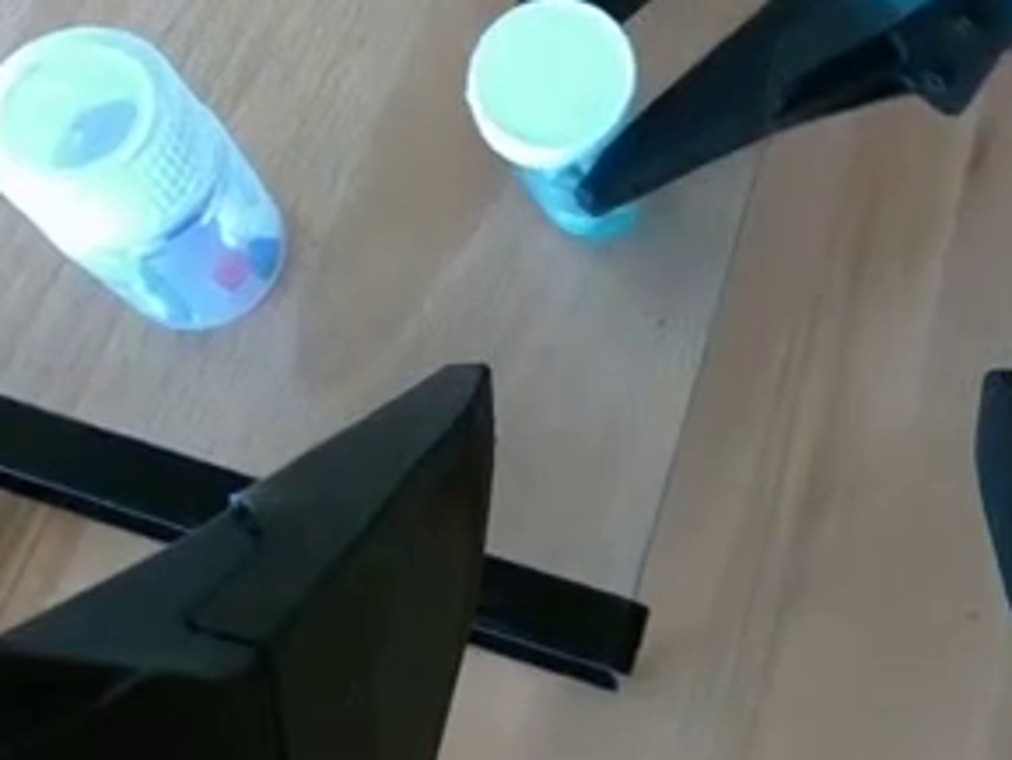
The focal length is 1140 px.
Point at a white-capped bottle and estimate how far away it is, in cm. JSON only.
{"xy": [99, 173], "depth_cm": 16.1}
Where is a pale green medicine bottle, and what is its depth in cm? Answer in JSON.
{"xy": [555, 106], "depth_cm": 18.3}
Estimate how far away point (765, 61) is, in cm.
19.4
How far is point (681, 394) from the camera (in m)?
0.222
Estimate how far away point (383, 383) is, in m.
0.221
